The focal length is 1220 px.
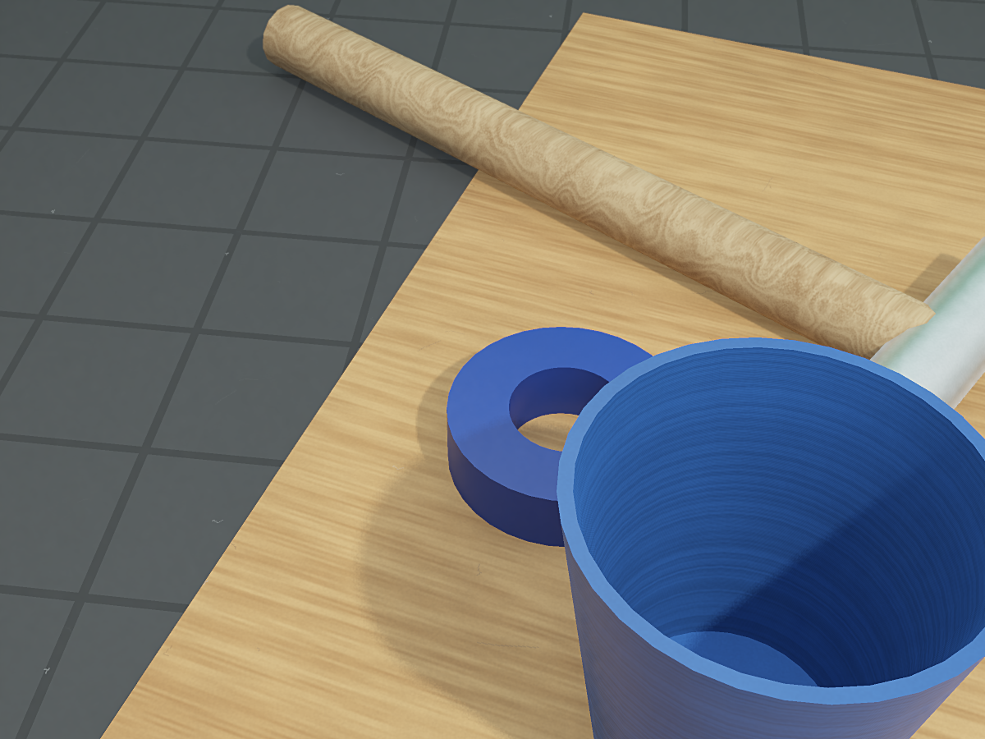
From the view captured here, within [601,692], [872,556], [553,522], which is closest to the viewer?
[601,692]

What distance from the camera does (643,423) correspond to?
9.94 inches

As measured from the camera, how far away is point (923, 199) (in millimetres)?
435

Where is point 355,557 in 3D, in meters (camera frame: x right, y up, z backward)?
(-0.036, -0.050, -0.321)

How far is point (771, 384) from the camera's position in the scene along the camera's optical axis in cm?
25.6

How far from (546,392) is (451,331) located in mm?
47

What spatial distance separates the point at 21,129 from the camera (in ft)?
1.519

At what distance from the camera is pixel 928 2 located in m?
0.541

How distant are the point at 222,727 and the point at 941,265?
10.79 inches

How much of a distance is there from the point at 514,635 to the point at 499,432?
0.179 ft

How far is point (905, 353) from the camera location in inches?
13.39

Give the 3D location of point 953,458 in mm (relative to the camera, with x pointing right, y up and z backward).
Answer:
(90, -17, -237)

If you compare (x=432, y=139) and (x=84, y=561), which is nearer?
(x=84, y=561)

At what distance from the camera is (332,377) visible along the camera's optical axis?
369 millimetres

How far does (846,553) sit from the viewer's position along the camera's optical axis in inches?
10.62

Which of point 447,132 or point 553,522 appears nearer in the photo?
point 553,522

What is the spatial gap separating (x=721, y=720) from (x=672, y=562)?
79 mm

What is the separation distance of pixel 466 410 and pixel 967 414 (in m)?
0.150

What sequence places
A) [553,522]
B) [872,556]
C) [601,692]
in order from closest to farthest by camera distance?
[601,692] < [872,556] < [553,522]

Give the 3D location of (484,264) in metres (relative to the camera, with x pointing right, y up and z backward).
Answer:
(-0.003, 0.035, -0.407)

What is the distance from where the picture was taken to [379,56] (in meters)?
0.453

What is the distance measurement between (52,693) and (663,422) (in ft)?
0.526
